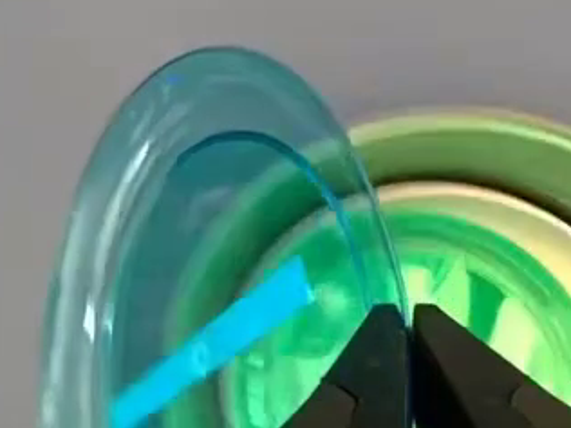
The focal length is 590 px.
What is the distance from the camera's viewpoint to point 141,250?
0.554 feet

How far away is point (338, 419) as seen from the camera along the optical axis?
0.207ft

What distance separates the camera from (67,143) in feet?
1.076

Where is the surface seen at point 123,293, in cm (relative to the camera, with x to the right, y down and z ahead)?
(-4.5, 2.3, 17.0)

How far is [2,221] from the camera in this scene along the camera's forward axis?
34.8cm

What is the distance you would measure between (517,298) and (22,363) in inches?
11.06

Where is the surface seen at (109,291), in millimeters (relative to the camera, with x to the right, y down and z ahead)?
(-49, 22, 171)

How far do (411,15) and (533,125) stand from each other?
80 mm

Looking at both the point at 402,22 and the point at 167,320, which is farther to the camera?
the point at 402,22

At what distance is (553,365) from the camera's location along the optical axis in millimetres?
237

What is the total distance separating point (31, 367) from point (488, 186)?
0.910ft

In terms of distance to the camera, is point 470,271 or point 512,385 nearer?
point 512,385

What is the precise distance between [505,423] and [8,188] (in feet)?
1.101

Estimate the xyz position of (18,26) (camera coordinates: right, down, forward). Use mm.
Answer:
(-139, -99, 330)

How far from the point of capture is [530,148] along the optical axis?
222mm

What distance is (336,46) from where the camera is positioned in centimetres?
27.6

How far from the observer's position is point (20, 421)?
0.358 meters

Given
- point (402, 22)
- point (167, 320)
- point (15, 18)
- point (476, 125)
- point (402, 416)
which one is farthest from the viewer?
point (15, 18)

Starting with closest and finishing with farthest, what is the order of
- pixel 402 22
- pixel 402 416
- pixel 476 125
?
pixel 402 416 → pixel 476 125 → pixel 402 22

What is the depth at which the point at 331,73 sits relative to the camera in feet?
0.912

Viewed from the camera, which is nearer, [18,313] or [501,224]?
[501,224]

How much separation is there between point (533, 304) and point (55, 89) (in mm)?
264

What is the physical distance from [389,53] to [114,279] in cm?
16.5
